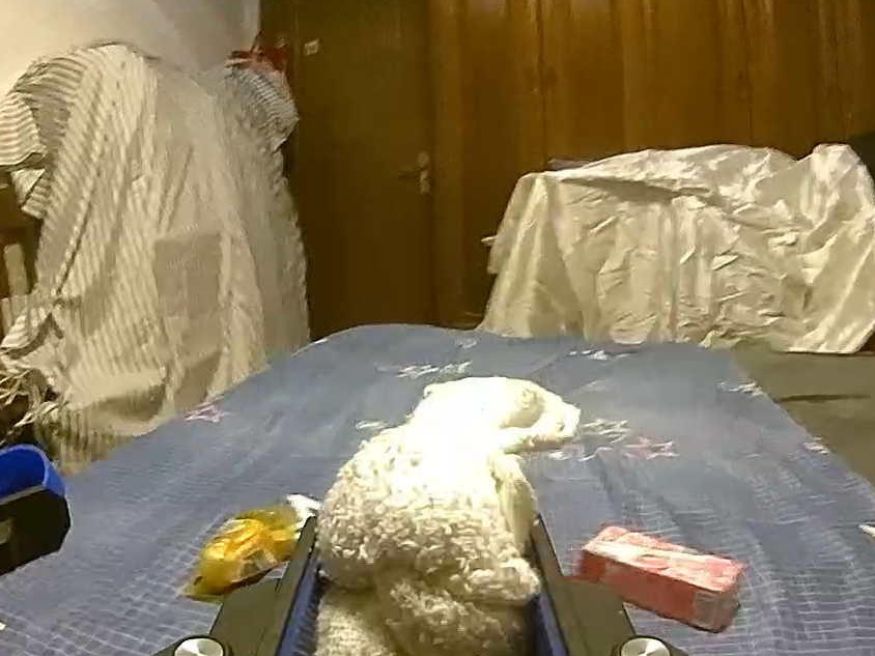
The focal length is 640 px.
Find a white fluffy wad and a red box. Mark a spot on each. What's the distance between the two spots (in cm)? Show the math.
White fluffy wad: at (425, 522), depth ≈ 9.7 cm
Red box: at (679, 582), depth ≈ 42.8 cm
Difference in the image plane ≈ 23.0 cm
Depth difference = 42.8 - 9.7 = 33.1 cm
Distance = sqrt(difference in the image plane^2 + depth difference^2) = sqrt(23.0^2 + 33.1^2) = 40.3 cm
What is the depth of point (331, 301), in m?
2.854
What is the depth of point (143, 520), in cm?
56.1
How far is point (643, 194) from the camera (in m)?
1.553
